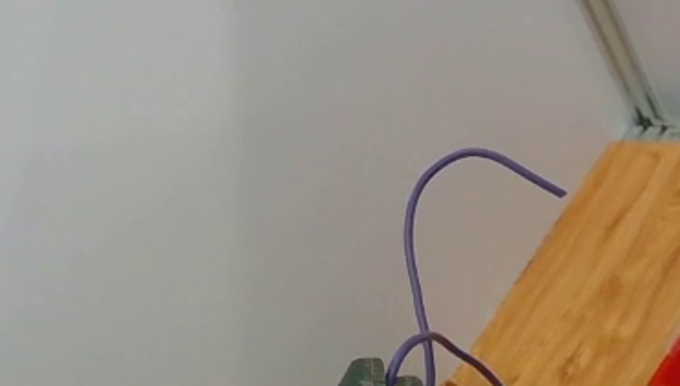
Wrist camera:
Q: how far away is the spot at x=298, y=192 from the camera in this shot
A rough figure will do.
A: roughly 82 cm
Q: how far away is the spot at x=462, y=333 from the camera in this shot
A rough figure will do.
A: roughly 98 cm
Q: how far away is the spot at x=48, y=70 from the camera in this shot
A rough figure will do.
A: roughly 67 cm
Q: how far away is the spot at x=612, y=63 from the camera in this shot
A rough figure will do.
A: roughly 110 cm
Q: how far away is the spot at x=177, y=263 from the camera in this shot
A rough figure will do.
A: roughly 75 cm
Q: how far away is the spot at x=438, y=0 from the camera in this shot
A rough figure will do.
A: roughly 91 cm
